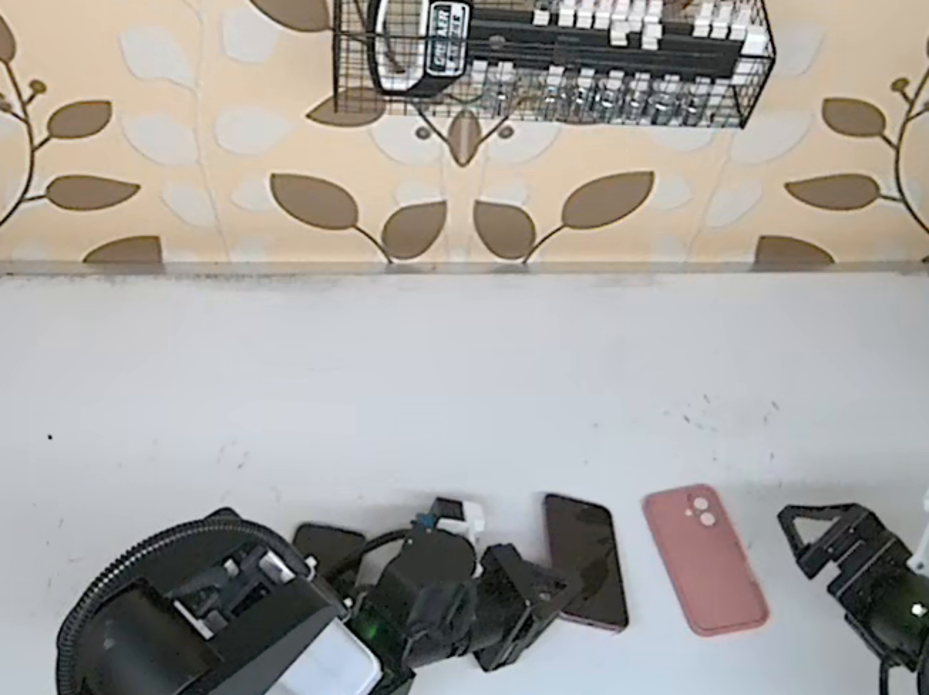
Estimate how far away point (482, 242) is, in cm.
124.2
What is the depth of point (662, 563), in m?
0.99
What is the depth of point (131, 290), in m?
1.22
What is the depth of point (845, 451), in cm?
106.3
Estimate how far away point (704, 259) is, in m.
1.25
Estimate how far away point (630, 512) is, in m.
1.02
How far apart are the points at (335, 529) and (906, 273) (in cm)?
74.4
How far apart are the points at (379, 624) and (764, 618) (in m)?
0.38
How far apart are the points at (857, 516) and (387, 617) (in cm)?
35.6
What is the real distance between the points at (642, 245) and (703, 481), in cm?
32.5
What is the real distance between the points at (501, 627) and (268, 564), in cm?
29.7
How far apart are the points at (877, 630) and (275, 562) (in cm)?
45.8
